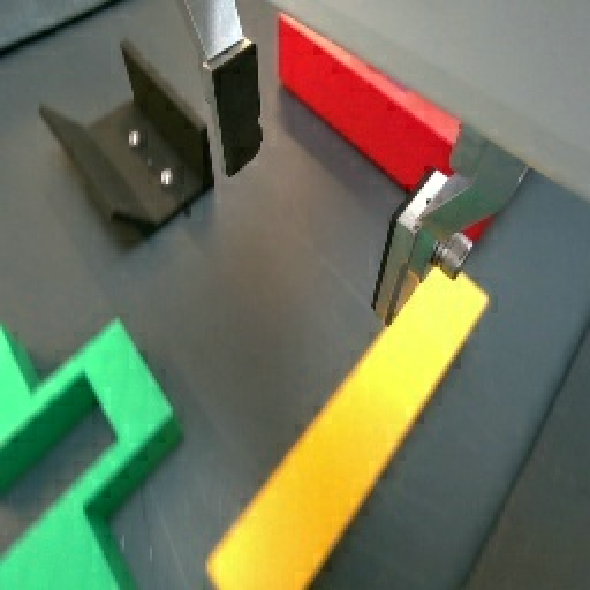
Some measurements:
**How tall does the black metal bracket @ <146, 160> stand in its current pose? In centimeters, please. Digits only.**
4.8

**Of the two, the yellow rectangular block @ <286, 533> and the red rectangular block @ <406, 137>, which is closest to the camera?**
yellow rectangular block

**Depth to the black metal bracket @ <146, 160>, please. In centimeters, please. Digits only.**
31.4

